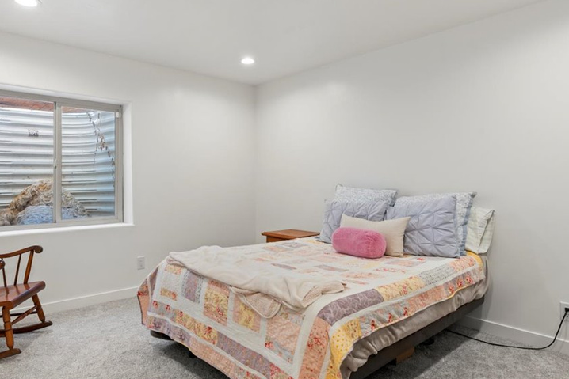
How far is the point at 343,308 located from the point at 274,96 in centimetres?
348

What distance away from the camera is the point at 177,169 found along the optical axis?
4.20 metres

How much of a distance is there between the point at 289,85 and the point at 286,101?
0.63 feet

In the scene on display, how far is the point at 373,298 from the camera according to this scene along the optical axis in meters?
1.91

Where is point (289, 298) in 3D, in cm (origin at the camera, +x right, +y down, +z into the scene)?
(2, 50, 175)

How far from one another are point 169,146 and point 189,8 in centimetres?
173

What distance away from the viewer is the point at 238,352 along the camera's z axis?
192cm

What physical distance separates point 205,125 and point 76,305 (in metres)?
2.32

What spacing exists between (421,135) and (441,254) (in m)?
1.12

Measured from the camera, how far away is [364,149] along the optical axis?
384 centimetres

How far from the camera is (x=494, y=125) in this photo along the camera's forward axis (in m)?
3.02

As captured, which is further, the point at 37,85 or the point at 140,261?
the point at 140,261

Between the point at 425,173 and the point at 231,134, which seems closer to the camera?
the point at 425,173

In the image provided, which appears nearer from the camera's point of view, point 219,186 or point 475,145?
point 475,145

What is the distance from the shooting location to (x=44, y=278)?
3.27 meters

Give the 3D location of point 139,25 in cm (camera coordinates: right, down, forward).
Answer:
(-118, -134, 301)

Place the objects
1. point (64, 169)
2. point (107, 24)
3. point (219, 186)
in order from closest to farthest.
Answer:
point (107, 24), point (64, 169), point (219, 186)

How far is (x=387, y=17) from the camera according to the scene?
9.78ft

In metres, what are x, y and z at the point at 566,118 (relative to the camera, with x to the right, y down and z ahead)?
(1.92, -0.49, 2.70)

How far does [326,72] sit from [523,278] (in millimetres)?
2664

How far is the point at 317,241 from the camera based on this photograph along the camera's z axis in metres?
3.55

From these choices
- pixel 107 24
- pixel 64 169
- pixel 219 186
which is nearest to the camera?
pixel 107 24

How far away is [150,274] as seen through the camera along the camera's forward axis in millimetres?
2639
